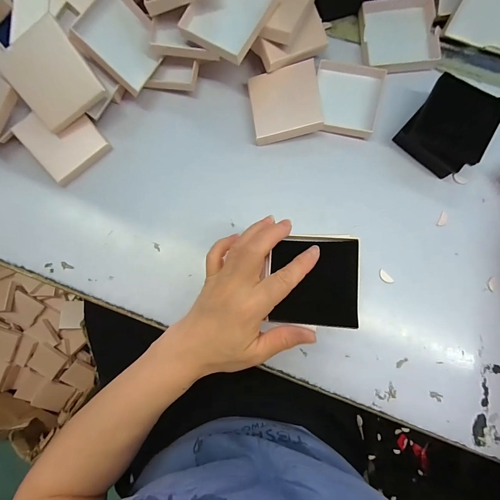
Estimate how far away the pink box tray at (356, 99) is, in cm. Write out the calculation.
Edges: (350, 64), (350, 136)
Physical size ≈ 8.2 cm
Size in the image = 136 - 64 = 72 px
Focal length ≈ 280 px
Distance from the camera = focal length · physical size / size in the image = 280 · 8.2 / 72 = 31.9 cm
